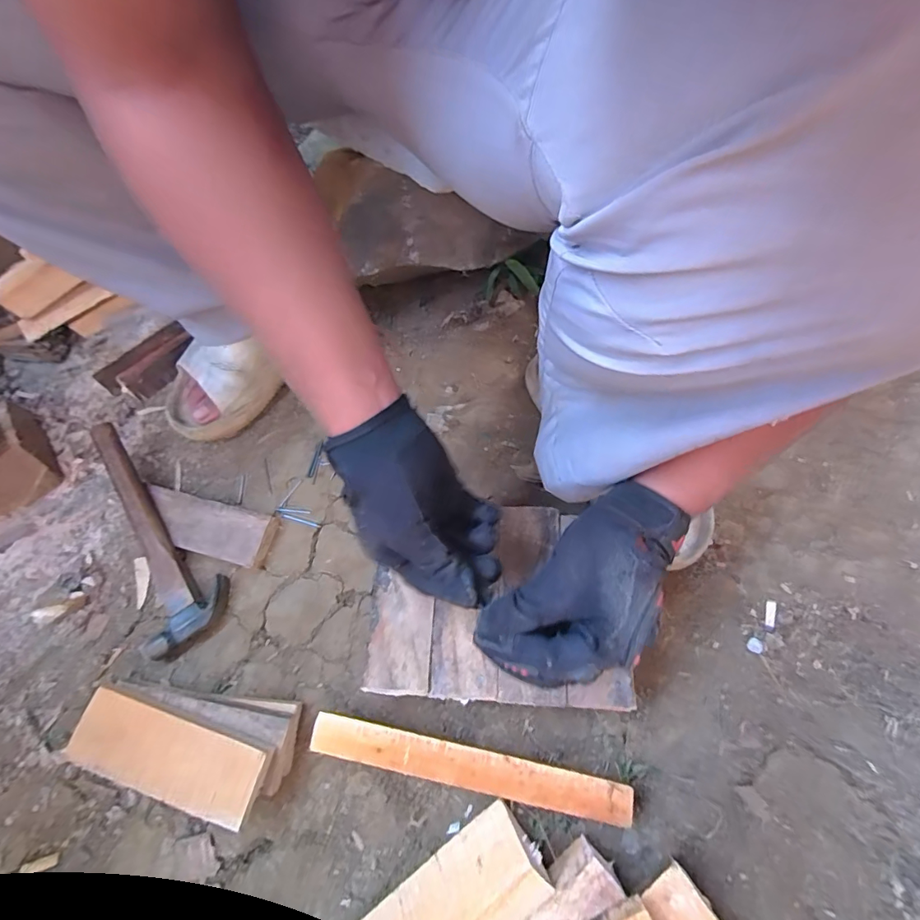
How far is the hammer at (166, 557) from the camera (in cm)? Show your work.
Edge pixels: (109, 422), (166, 659)
Physical size across the line of sight ≈ 27.1 cm
Apparent size = √((166 − 109)² + (659 − 422)²) = 244 px
Focal length ≈ 480 px
Distance from the camera = focal length × physical size ÷ apparent size = 480 × 27.1 ÷ 244 = 53.3 cm
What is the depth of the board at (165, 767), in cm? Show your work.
Edge pixels: (79, 722), (257, 795)
Physical size across the line of sight ≈ 16.6 cm
Apparent size = √((257 − 79)² + (795 − 722)²) = 192 px
Distance from the camera = focal length × physical size ÷ apparent size = 480 × 16.6 ÷ 192 = 41.5 cm
